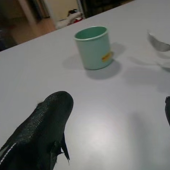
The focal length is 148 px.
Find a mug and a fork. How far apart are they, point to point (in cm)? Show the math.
Mug: pixel (93, 46), depth ≈ 30.6 cm
Fork: pixel (160, 45), depth ≈ 31.0 cm
Difference in the image plane ≈ 14.2 cm
Depth difference = 31.0 − 30.6 = 0.4 cm
Total distance = √(difference in the image plane² + depth difference²) = √(14.2² + 0.4²) = 14.2 cm
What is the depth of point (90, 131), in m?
0.23
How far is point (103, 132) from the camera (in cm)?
22.2
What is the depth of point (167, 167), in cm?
17.3
